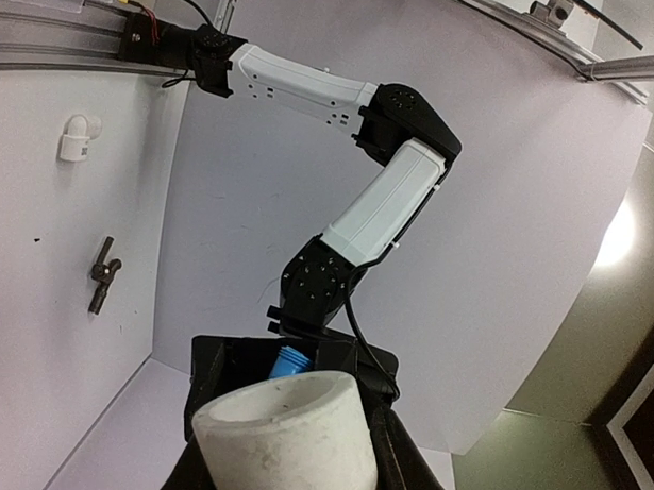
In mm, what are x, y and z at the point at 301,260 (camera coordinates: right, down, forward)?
(-22, 14, 310)

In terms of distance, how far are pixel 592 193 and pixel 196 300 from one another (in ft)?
3.097

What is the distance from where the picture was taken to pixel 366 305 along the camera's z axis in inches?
31.49

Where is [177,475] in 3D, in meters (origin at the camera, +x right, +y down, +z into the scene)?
(-0.033, 0.051, 0.065)

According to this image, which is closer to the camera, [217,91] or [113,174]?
[217,91]

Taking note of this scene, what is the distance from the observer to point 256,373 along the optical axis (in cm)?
20.4

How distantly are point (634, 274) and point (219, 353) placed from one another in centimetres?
152.3

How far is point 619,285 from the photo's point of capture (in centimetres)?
108.8

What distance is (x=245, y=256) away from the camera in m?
0.786

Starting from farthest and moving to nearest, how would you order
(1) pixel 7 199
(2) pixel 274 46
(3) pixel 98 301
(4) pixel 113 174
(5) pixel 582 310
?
(5) pixel 582 310 > (2) pixel 274 46 > (3) pixel 98 301 > (4) pixel 113 174 > (1) pixel 7 199

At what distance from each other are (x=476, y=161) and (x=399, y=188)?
1.250 ft

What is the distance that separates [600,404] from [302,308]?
1790 mm

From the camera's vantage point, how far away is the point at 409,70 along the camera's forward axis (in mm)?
617

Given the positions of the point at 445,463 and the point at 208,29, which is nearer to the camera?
the point at 208,29

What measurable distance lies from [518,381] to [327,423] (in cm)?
97.0

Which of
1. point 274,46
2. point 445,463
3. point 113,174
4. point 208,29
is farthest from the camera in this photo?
point 445,463

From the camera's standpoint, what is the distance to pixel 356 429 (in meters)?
0.070

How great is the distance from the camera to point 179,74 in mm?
570

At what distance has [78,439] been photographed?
22.59 inches

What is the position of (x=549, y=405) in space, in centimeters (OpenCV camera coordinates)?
(98.0, 70.4, 130.5)

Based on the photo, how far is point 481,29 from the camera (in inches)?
22.40

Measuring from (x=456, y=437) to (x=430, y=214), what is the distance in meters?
0.676

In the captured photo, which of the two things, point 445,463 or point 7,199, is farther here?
point 445,463
